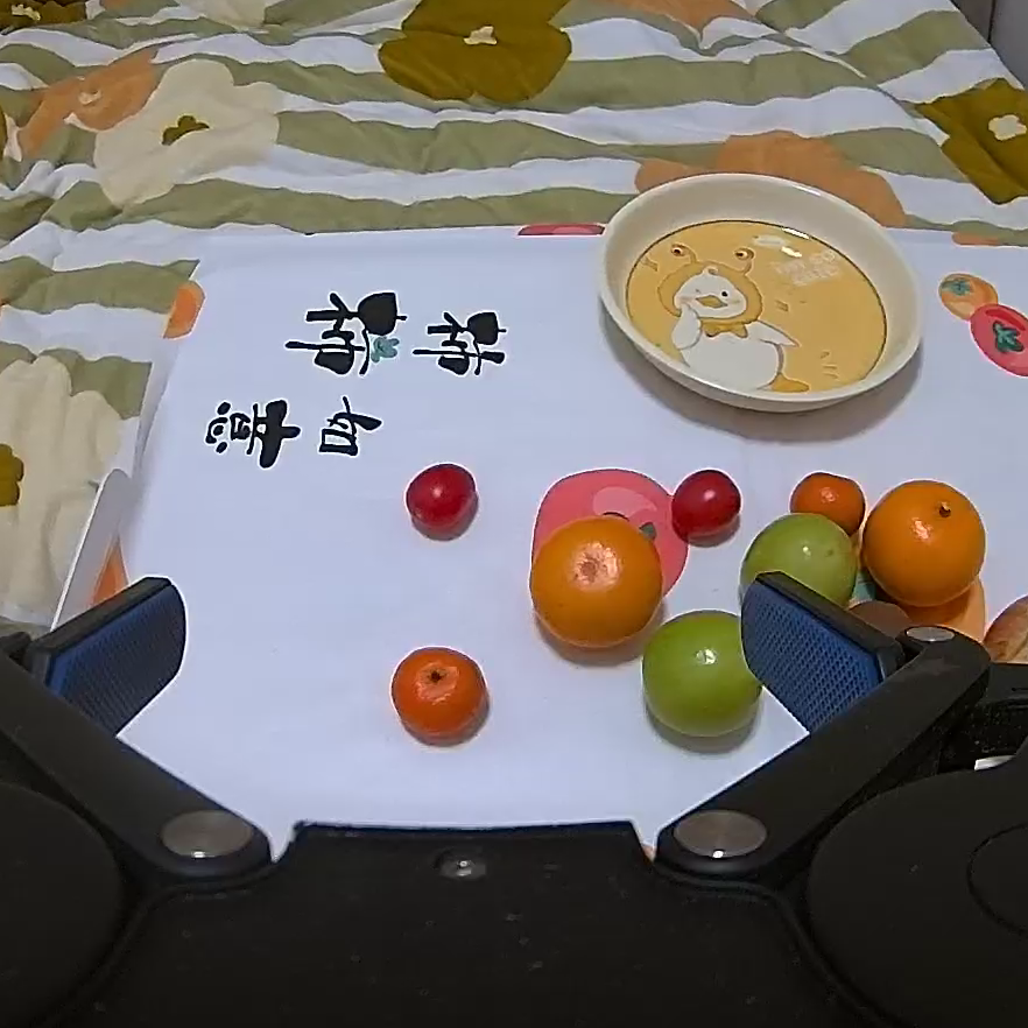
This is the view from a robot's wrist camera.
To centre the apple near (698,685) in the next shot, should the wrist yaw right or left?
Right
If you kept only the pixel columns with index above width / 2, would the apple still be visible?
Yes
